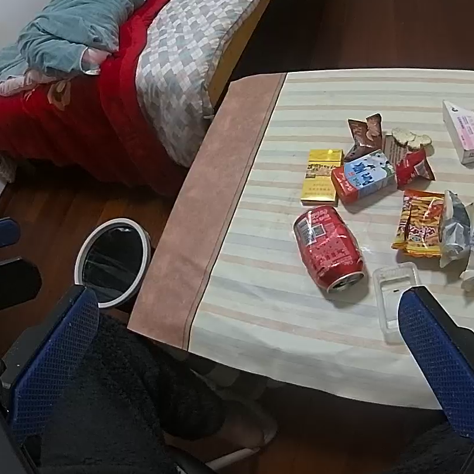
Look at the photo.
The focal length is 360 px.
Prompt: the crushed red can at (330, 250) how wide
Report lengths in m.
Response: 0.074 m.

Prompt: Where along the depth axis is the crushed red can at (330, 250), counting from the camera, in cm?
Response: 44.5 cm.

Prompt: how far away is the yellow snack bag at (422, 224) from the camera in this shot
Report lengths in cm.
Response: 45.1 cm.

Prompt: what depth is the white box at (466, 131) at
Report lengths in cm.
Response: 48.2 cm.

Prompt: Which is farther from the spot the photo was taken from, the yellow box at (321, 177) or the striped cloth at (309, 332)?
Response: The yellow box.

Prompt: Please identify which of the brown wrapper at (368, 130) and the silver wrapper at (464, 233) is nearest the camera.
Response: The silver wrapper.

